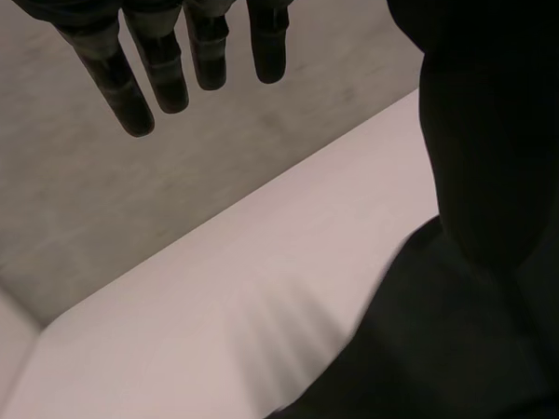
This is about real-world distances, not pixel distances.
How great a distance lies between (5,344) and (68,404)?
0.226 m

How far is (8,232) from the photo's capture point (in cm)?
64.6

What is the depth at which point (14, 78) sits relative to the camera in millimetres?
591

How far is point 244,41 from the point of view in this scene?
0.689m

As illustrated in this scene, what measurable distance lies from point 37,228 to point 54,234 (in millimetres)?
29

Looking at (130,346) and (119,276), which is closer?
(130,346)

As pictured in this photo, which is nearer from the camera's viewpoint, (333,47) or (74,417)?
(74,417)

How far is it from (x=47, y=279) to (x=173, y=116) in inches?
15.40

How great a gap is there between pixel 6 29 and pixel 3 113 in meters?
0.130

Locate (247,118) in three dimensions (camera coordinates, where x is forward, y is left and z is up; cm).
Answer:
(72.8, 6.4, 18.1)

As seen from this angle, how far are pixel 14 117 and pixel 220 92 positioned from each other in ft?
1.144

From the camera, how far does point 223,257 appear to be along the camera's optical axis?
0.610m

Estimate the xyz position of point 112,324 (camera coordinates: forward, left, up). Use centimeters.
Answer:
(58.2, 26.9, -18.5)

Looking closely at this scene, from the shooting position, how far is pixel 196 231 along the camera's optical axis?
2.406 feet

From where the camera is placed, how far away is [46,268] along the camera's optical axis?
680mm

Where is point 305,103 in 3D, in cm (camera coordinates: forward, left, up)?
(75.7, -5.3, 21.9)

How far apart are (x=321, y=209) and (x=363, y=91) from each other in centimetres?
34.1

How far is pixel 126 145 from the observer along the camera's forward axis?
67.0cm

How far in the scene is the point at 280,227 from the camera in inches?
23.91

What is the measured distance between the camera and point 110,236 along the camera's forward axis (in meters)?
0.702

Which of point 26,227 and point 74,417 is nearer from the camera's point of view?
point 74,417
